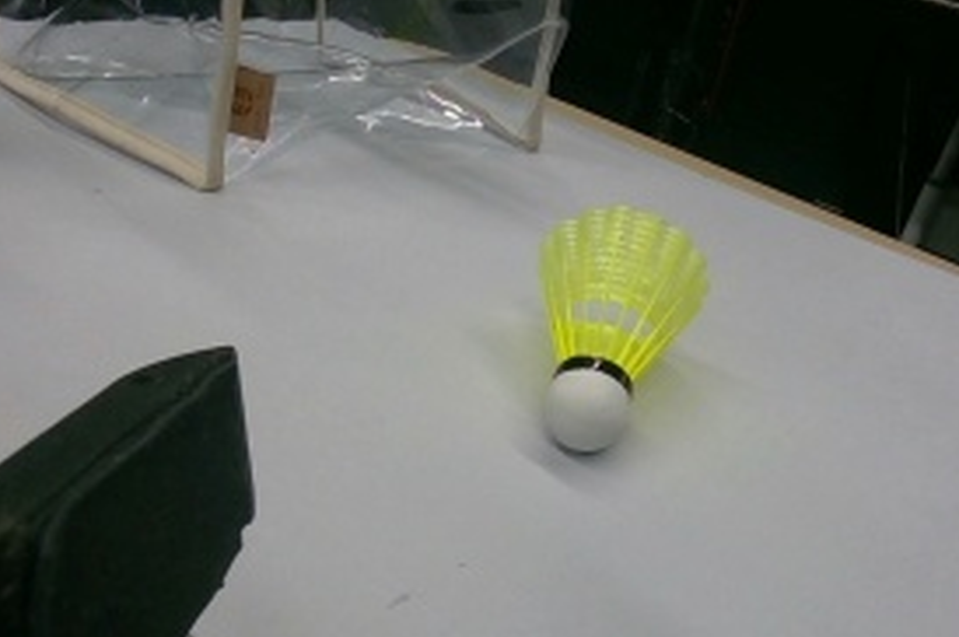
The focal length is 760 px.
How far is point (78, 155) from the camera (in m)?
0.36
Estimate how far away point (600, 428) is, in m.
0.23
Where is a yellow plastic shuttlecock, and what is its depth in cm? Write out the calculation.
Pixel: (621, 264)
Edges: (551, 329), (680, 329)
Size in the image = 680 − 551 = 129 px
True size ≈ 4.6 cm
Distance from the camera = focal length × true size ÷ size in the image = 760 × 4.6 ÷ 129 = 27.1 cm
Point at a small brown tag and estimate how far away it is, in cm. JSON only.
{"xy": [250, 82], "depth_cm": 34.2}
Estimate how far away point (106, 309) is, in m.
0.26
